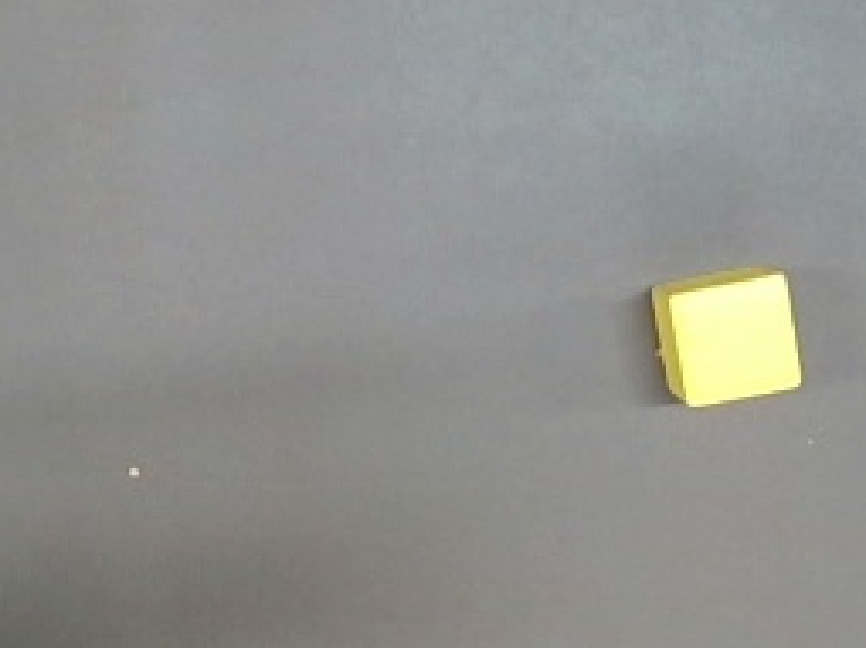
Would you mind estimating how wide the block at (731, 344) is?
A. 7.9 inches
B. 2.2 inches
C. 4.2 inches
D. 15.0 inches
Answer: B
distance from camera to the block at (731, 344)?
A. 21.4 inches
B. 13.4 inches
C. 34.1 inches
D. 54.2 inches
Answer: A
